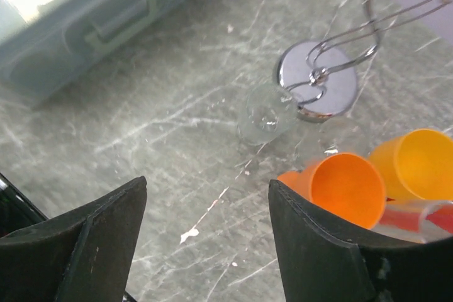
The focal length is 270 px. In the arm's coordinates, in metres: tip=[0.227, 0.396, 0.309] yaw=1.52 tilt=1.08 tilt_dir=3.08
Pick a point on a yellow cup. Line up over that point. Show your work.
Yellow cup: at (419, 160)
Spot straight below the gripper: (208, 200)
Gap right in the image ≈ 0.264 m
Gap up in the image ≈ 0.046 m
Image right, in the arm's axes = (cos(yaw), sin(yaw)) = (cos(1.52), sin(1.52)) = (0.051, 0.999)
Image up, in the arm's axes = (-sin(yaw), cos(yaw)) = (-0.999, 0.051)
Move = gap right · image right + gap up · image up = 0.264 · (0.051, 0.999) + 0.046 · (-0.999, 0.051) = (-0.032, 0.266) m
Goal = tip + move = (0.227, 0.396) + (-0.032, 0.266) = (0.195, 0.662) m
Distance to move = √((-0.032)² + 0.266²) = 0.268 m
Lined up before moving (within 0.02 m)? 0.268 ≥ 0.02, so no
